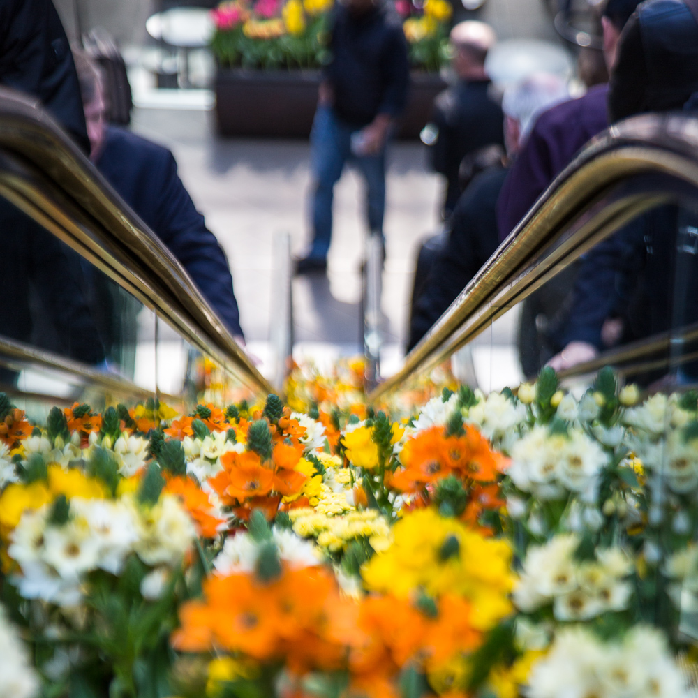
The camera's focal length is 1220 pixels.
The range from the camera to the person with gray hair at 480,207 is 3.94 m.
